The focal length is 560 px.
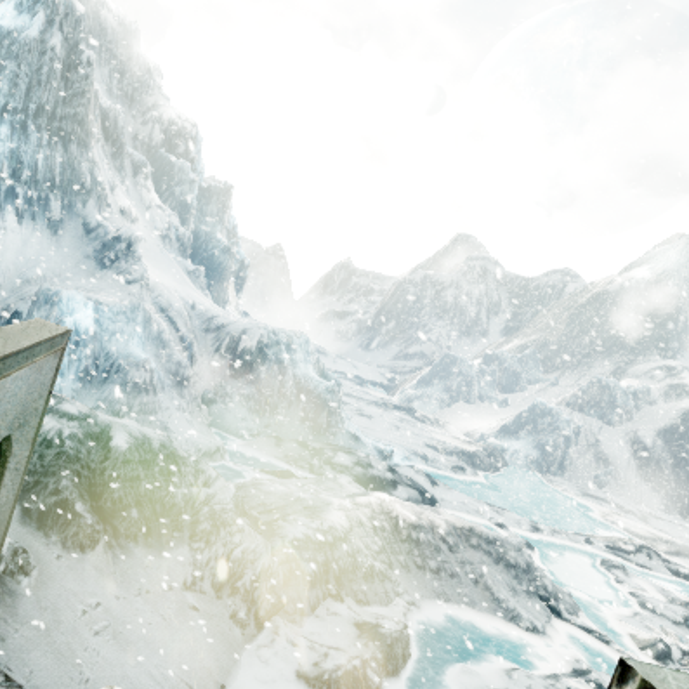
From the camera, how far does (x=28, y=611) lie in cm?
821

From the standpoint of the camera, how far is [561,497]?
141 ft

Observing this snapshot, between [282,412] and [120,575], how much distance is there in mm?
18714

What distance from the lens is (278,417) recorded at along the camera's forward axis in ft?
93.3

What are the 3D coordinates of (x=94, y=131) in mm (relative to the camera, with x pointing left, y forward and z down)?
(14938, 31811, -12673)

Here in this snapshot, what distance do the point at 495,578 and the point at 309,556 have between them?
7.29m

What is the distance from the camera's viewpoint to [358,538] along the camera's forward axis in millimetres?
16072

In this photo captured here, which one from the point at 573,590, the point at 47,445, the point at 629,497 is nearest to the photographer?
the point at 47,445

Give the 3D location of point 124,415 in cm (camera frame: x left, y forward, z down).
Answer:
(788, 1905, 253)

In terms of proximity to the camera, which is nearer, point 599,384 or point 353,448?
point 353,448

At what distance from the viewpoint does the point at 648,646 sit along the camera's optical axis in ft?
59.4

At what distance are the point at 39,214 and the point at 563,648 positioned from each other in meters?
27.3

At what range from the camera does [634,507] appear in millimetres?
45887

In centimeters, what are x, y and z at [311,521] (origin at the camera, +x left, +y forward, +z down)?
(95, 1491, 477)

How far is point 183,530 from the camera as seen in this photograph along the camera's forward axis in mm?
11908

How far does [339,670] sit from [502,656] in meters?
6.23

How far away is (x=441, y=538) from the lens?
61.0 feet

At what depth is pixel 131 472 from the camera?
468 inches

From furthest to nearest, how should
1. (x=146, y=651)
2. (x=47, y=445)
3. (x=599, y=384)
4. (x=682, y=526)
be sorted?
(x=599, y=384) → (x=682, y=526) → (x=47, y=445) → (x=146, y=651)

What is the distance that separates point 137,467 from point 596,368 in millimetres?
67301

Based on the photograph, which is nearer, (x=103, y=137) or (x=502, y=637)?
(x=502, y=637)

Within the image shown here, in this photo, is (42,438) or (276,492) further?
(276,492)

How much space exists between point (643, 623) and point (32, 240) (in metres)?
29.3
